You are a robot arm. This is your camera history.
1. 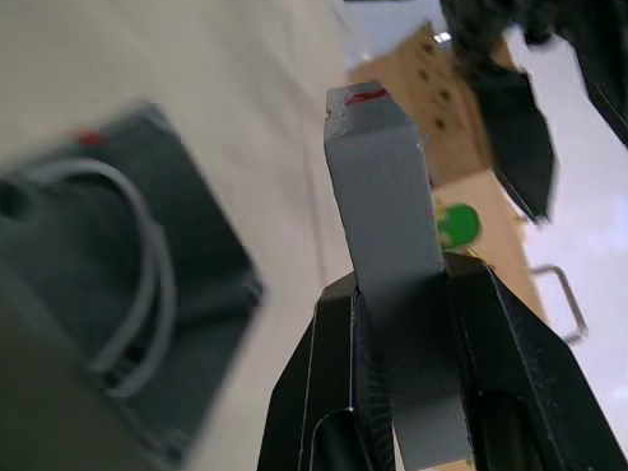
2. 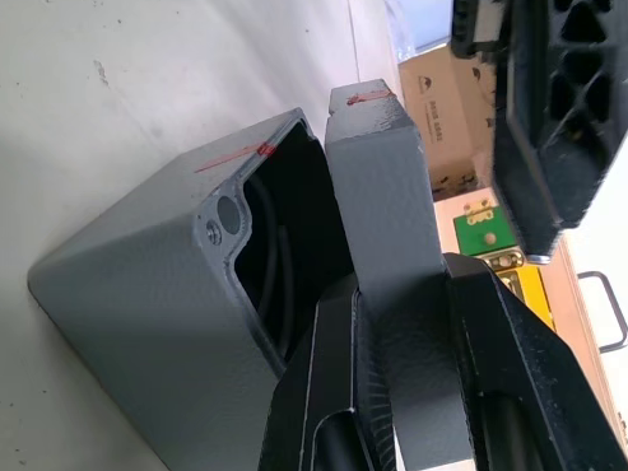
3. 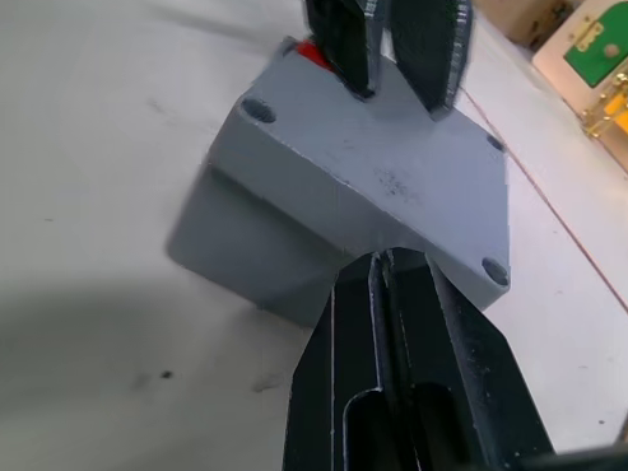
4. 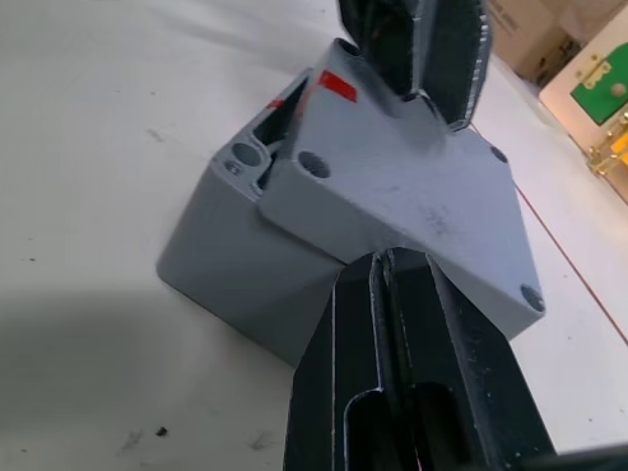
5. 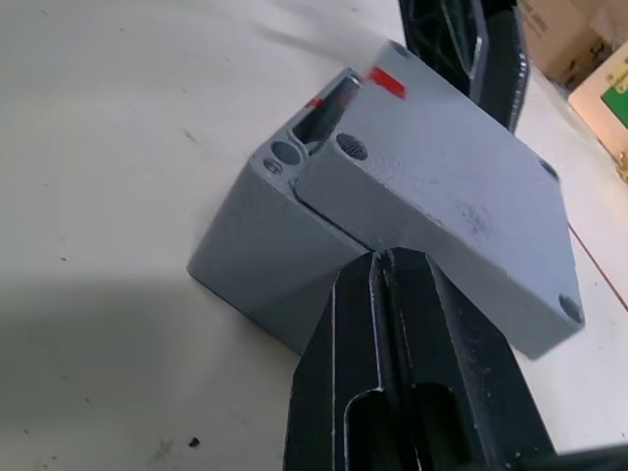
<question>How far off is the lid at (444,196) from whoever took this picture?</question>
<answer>About 10.4 centimetres.</answer>
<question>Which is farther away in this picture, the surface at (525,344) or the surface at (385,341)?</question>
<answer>The surface at (525,344).</answer>
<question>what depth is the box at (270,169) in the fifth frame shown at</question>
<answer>About 10.3 centimetres.</answer>
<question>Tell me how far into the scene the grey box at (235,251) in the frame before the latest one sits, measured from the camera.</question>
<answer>About 10.7 centimetres.</answer>
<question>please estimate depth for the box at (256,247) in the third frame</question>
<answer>About 11.9 centimetres.</answer>
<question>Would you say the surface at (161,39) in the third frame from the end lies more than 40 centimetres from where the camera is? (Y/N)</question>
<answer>N.</answer>
